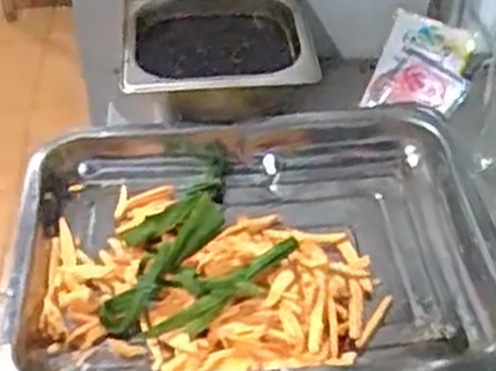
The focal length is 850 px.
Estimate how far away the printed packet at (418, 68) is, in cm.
82.0
